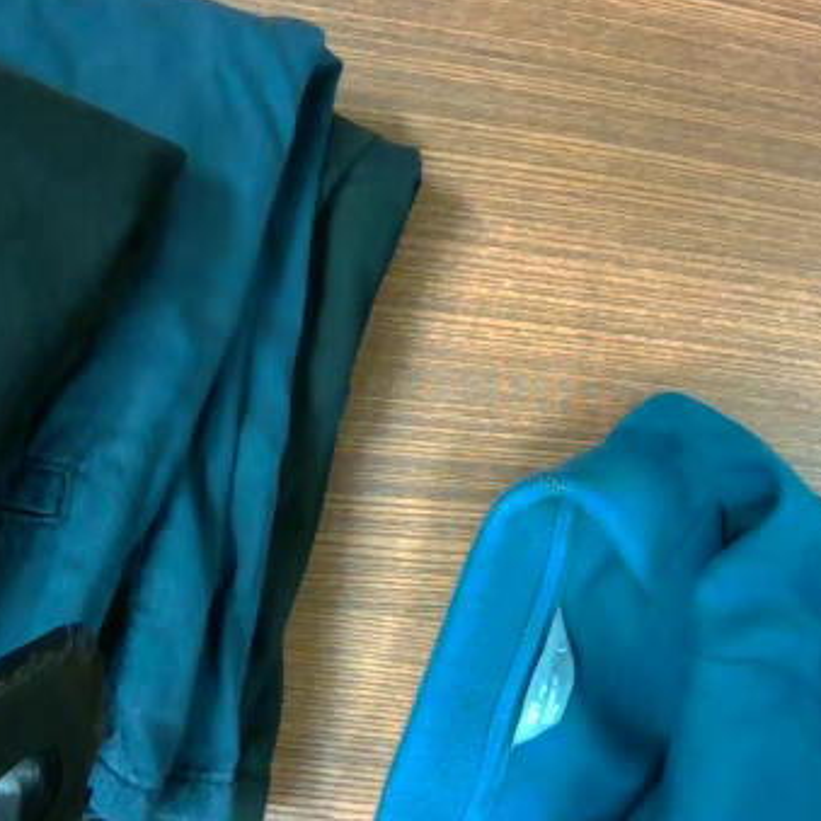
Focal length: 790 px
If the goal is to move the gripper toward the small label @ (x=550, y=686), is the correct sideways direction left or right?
Right.
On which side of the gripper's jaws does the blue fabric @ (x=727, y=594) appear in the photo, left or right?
Right.
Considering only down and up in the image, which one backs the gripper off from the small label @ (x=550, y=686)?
Up.
